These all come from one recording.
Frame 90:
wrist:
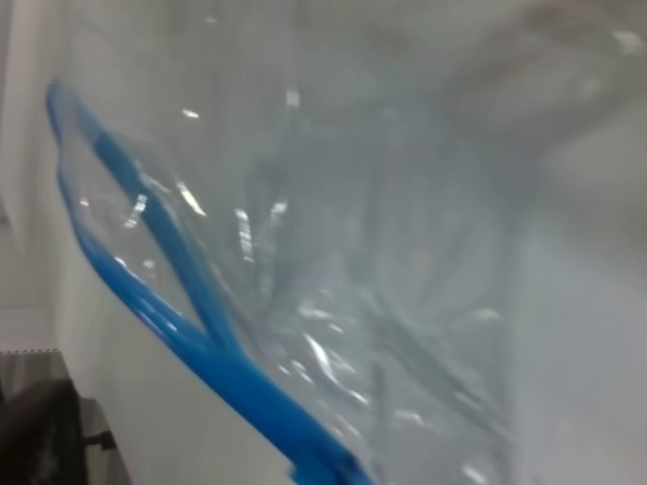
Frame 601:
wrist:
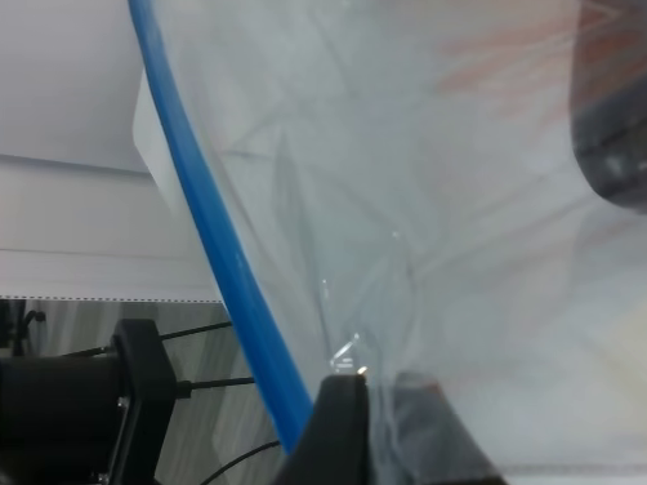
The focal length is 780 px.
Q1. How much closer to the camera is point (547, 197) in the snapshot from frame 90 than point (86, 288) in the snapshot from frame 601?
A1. 146.8 centimetres

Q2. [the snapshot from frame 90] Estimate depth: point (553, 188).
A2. 16.7 centimetres

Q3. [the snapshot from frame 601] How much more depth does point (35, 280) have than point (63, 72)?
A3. 70.5 centimetres

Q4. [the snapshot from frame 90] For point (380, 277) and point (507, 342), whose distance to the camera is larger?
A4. point (380, 277)

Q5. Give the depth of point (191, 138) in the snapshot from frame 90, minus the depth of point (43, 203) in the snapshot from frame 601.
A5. -110.3 centimetres

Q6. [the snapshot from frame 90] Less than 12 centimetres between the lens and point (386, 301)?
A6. no

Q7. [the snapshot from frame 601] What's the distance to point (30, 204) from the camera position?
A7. 143.5 centimetres

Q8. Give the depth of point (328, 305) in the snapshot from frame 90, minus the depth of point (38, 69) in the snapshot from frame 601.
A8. -63.6 centimetres

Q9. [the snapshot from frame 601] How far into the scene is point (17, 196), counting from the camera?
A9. 141.7 centimetres

